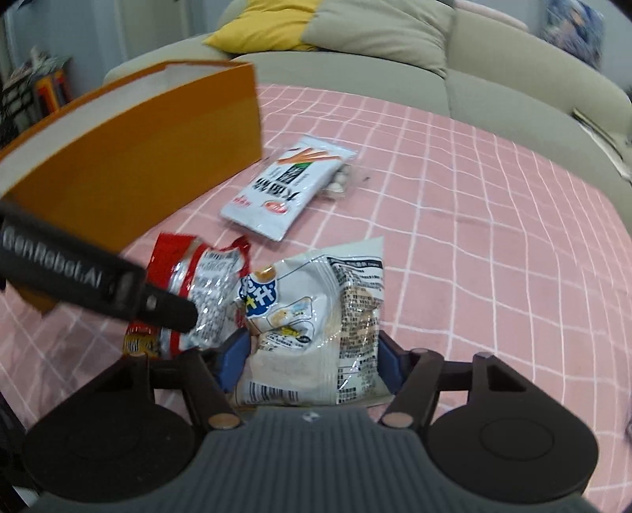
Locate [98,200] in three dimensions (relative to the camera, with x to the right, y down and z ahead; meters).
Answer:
(-0.175, -0.055, 0.191)

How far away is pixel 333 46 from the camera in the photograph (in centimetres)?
70.9

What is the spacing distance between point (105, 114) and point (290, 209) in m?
0.324

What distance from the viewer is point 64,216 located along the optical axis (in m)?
0.169

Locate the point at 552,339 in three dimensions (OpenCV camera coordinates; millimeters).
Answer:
(193, 59, 174)

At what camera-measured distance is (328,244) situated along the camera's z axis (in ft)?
0.779

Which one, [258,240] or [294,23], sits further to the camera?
[294,23]

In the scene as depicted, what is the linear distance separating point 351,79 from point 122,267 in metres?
0.633

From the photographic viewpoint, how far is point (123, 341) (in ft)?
0.580

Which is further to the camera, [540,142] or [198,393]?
[540,142]

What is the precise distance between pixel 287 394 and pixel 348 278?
0.060m

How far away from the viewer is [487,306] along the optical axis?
0.197 meters

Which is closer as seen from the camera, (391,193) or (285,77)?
(391,193)

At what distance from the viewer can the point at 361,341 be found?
0.124m

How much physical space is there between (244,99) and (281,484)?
301 mm

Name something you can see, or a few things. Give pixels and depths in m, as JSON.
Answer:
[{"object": "white-and-blue snack bag", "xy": [316, 316], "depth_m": 0.133}, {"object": "beige sofa", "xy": [474, 91], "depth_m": 0.588}, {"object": "yellow cushion", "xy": [261, 23], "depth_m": 0.730}, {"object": "red packet", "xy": [197, 277], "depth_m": 0.179}]

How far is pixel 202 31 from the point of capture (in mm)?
1979

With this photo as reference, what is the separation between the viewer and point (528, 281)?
0.211m
